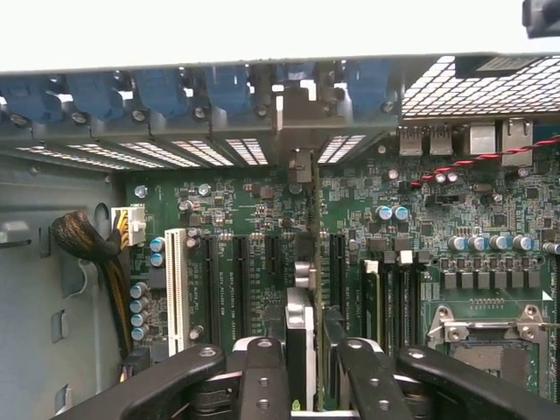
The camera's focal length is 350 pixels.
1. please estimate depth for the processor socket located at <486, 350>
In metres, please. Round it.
0.22 metres.
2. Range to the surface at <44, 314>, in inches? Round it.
6 inches.
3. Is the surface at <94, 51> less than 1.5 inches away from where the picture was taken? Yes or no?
No.
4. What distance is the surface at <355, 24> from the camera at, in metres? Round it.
0.07 metres.
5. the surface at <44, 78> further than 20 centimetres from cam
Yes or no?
No.
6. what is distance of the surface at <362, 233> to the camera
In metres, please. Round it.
0.22 metres.
